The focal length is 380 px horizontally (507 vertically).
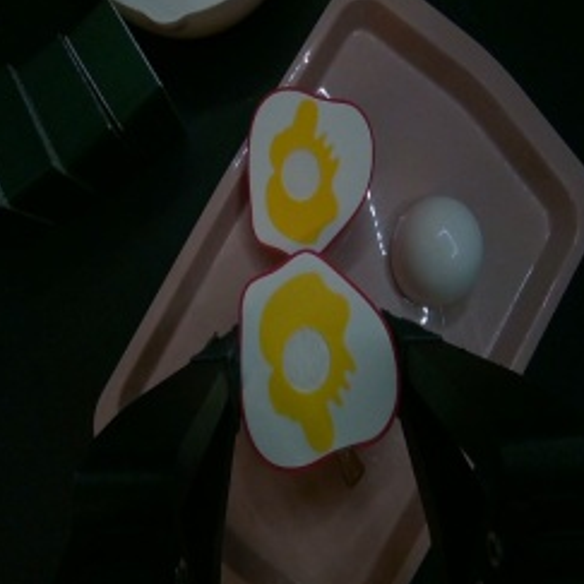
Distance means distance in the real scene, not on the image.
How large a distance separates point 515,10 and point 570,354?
12.7 centimetres

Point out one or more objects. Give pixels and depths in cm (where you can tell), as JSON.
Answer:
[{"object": "pink tray", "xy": [503, 155], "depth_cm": 17.3}, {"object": "white egg", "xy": [436, 236]}]

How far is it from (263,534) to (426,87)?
17.2cm

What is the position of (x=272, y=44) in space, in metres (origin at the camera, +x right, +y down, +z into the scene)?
(-0.009, -0.091, 0.183)

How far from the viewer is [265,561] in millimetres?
167

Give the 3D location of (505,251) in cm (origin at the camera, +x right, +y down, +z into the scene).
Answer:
(9.8, -1.4, 17.0)

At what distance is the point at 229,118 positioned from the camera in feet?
0.592

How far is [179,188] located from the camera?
0.178m

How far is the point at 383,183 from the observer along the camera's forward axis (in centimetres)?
17.3

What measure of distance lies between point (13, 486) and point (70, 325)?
0.197 ft

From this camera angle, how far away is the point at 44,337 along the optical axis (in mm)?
175

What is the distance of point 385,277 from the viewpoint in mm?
170

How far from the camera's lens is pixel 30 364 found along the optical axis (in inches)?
6.87

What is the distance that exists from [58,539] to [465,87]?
0.240m

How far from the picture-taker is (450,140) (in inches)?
6.86
